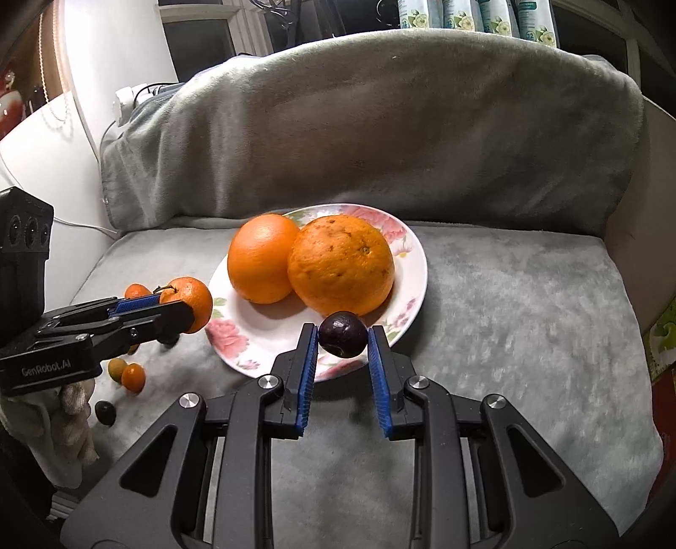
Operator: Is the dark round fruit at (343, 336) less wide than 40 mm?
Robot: yes
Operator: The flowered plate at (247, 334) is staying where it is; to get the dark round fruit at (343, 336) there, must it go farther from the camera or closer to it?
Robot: farther
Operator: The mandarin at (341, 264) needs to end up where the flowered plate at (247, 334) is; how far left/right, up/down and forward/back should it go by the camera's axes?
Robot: left by 71 mm, down by 53 mm and forward by 33 mm
